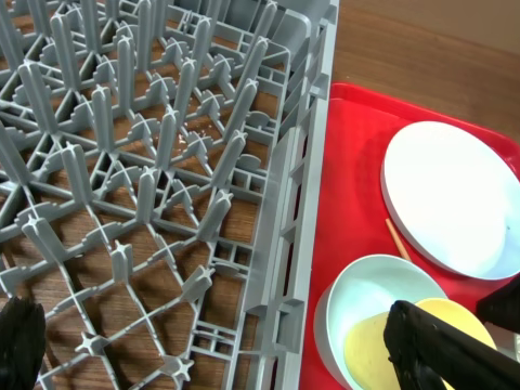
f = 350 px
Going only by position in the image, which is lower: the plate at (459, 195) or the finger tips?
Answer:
The finger tips
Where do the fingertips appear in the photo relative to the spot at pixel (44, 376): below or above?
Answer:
Above
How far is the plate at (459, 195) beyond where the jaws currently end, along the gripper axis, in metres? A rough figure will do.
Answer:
0.29 m
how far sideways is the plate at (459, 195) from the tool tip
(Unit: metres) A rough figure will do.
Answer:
Right by 0.28 m
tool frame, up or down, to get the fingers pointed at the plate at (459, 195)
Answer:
Down
